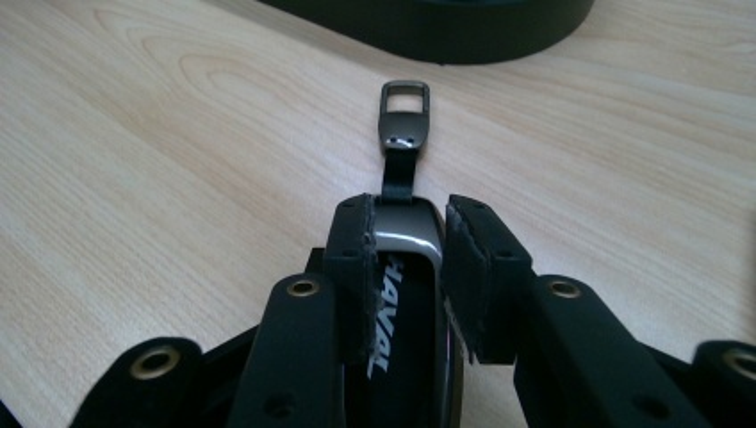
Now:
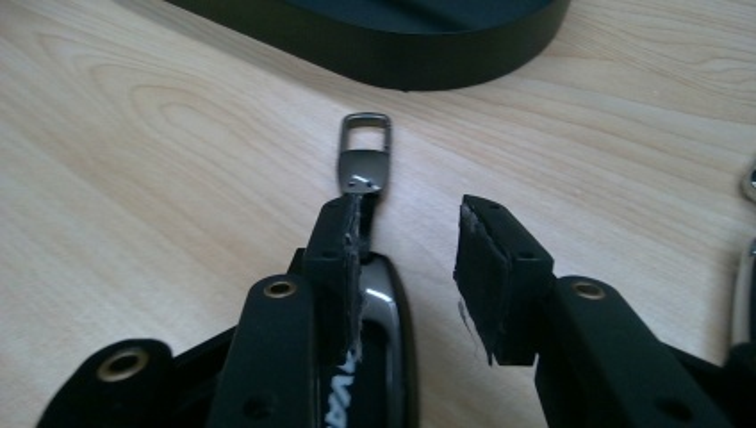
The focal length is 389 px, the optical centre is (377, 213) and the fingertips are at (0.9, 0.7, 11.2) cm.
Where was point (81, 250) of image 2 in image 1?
[132, 196]
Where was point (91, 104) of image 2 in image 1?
[143, 70]
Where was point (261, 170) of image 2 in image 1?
[304, 130]
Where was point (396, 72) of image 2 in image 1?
[432, 44]
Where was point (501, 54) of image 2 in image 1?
[533, 31]
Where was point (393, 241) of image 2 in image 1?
[433, 191]
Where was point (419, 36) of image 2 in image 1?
[453, 7]
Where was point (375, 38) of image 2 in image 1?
[411, 10]
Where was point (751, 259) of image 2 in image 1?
out of view
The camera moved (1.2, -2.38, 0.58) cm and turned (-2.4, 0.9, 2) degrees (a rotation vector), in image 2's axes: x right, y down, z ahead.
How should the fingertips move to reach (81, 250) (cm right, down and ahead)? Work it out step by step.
Match in image 1: (132, 196)
Lens distortion: small
With the camera's turn undone = (132, 196) rotated by (2.4, -0.9, -2) degrees = (122, 188)
Shift in y = 188 − 250 = -62 px
Pixels from centre = 188 − 213 = -25 px
Depth = (focal length × move down − pixels from centre × move ahead) ÷ shift = (389 × (-2.38) − (-25) × 0.58) ÷ (-62) = (-925.82 − (-14.5)) ÷ (-62) = -911.32 ÷ (-62) = 14.7 cm
Right of the camera = (x − centre x) × depth ÷ focal length = (81 − 377) × 14.7 ÷ 389 = -11.2 cm
Down from the camera = (y − centre y) × depth ÷ focal length = (250 − 213) × 14.7 ÷ 389 = 1.4 cm
Offset = (right, down, depth) − fingertips = (-11.2, 1.4, 14.7) − (0.9, 0.7, 11.2) = (-12.1, 0.7, 3.5) cm
Is that point where the fingertips would close? no
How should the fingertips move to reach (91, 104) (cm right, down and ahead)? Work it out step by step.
Match in image 1: (143, 70)
Lens distortion: small
With the camera's turn undone = (143, 70) rotated by (2.4, -0.9, -2) degrees = (125, 58)
Shift in y = 58 − 104 = -46 px
Pixels from centre = 58 − 213 = -155 px
Depth = (focal length × move down − pixels from centre × move ahead) ÷ shift = (389 × (-2.38) − (-155) × 0.58) ÷ (-46) = (-925.82 − (-89.9)) ÷ (-46) = -835.92 ÷ (-46) = 18.2 cm
Right of the camera ≈ -13.5 cm
Down from the camera ≈ -5.2 cm
Offset = (right, down, depth) − fingertips = (-13.5, -5.2, 18.2) − (0.9, 0.7, 11.2) = (-14.4, -5.9, 7.0) cm
Is that point where the fingertips would close? no
